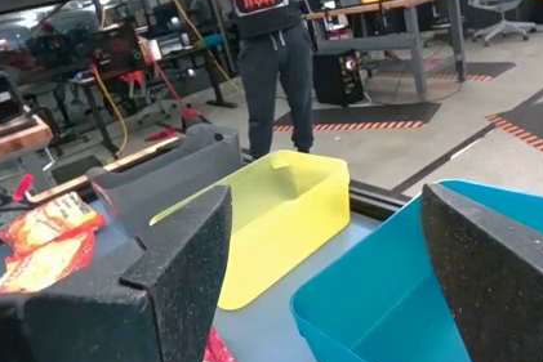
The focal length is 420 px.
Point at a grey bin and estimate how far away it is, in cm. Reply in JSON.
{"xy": [137, 191], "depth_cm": 50.4}
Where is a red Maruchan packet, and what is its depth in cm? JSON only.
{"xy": [65, 217], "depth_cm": 56.1}
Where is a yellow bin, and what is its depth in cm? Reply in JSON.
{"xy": [289, 188], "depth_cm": 52.0}
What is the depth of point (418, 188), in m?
2.088
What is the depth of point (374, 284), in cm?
31.0
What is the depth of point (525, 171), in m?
1.980
